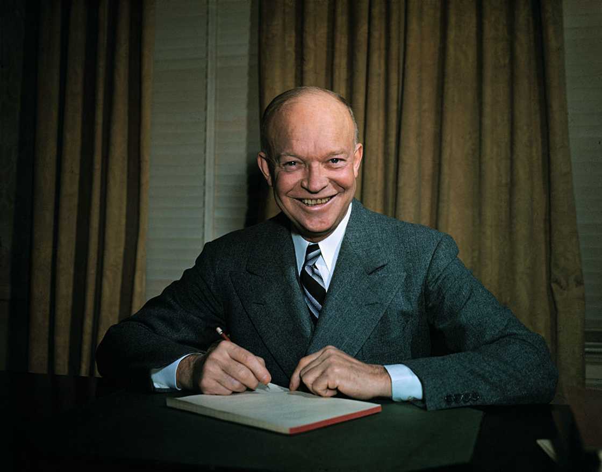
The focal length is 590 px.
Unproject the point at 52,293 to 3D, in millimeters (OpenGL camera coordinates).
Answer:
(-1446, -334, -3465)

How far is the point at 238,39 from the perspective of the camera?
11.1 ft

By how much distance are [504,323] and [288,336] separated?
646 millimetres

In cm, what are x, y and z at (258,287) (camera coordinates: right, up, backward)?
(-14, -17, -197)

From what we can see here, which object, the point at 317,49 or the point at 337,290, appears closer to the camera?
the point at 337,290

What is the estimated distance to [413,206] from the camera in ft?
9.48

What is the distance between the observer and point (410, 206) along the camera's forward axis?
289cm

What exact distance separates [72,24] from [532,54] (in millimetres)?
2494

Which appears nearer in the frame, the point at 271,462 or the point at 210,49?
the point at 271,462

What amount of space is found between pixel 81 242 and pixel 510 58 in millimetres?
2513

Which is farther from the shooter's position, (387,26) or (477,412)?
(387,26)

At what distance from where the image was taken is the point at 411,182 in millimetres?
2885

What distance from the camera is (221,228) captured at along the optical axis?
3.37 metres

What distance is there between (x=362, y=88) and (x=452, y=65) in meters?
0.45

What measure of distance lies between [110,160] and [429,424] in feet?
8.58

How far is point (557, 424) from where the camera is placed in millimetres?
1256

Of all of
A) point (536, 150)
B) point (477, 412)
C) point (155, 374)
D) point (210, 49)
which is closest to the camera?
point (477, 412)

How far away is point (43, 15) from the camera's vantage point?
136 inches

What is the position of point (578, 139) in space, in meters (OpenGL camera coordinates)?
(1.35, 0.47, -2.90)

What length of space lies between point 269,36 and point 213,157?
2.44 ft

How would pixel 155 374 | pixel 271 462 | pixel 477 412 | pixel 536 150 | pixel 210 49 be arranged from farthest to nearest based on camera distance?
pixel 210 49 > pixel 536 150 > pixel 155 374 > pixel 477 412 > pixel 271 462

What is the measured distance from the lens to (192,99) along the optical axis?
3428 millimetres

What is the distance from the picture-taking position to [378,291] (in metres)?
1.85
